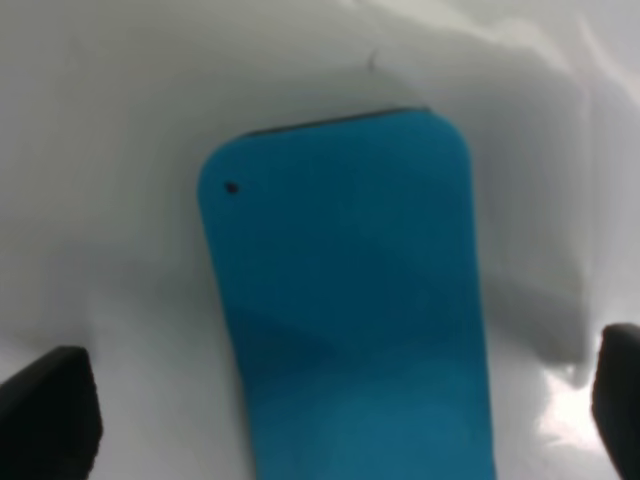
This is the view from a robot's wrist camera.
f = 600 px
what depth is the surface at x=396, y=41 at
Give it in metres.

0.091

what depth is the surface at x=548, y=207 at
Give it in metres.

0.099

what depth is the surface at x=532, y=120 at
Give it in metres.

0.095

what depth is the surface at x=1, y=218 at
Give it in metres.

0.094

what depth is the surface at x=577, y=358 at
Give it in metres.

0.108

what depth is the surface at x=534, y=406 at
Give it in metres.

0.109

